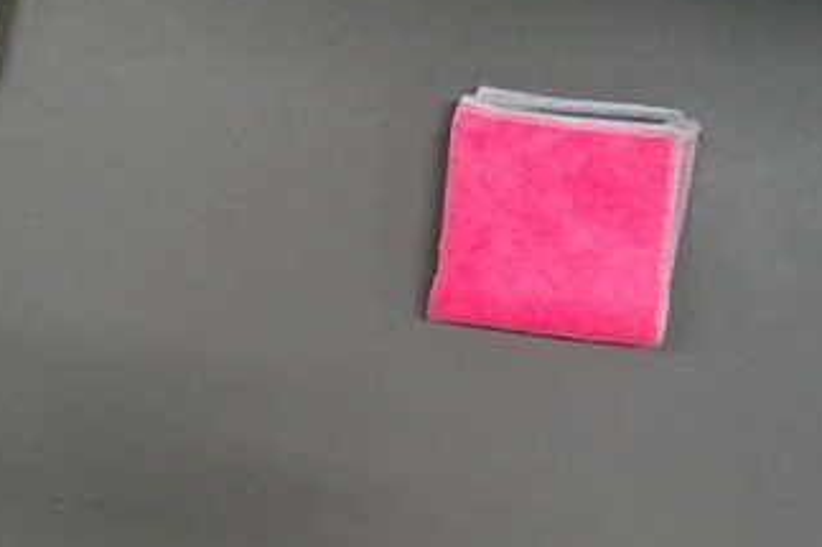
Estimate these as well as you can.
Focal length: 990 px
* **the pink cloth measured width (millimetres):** 117
